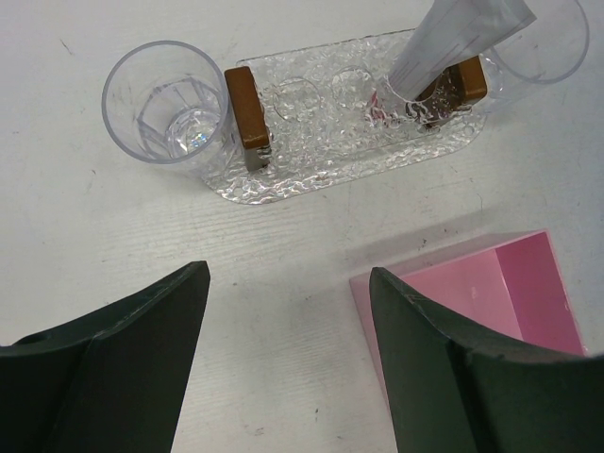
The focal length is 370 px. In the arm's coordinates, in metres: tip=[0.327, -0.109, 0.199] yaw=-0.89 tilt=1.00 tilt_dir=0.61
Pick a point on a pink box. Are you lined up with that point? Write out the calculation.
Pink box: pixel (504, 283)
Where the gripper would land if lowered straight down: (273, 271)
Error right in the picture ≈ 0.218 m
Error up in the picture ≈ -0.009 m
Picture right, in the arm's axes = (cos(yaw), sin(yaw)) = (cos(-0.89), sin(-0.89)) = (0.629, -0.777)
Picture up, in the arm's axes = (-sin(yaw), cos(yaw)) = (0.777, 0.629)
Move = error right · picture right + error up · picture up = 0.218 · (0.629, -0.777) + (-0.009) · (0.777, 0.629) = (0.130, -0.175) m
Target = tip + move = (0.327, -0.109) + (0.130, -0.175) = (0.457, -0.284) m
Distance to move = √(0.130² + (-0.175)²) = 0.218 m
Lined up (within 0.02 m)? 0.218 ≥ 0.02, so no
